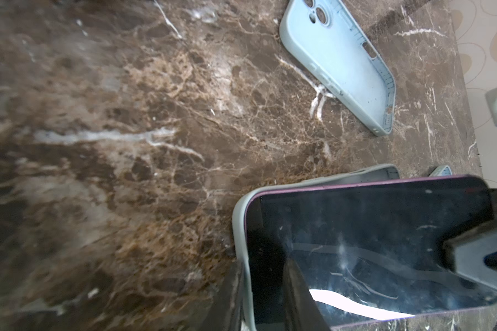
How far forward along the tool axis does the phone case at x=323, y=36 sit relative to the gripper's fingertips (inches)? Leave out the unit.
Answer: 5.1
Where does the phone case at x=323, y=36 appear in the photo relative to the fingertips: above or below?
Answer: above
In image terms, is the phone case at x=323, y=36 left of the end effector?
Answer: no
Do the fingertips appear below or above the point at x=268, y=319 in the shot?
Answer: above
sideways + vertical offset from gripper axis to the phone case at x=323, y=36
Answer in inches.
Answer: right by 2.2, up by 4.3
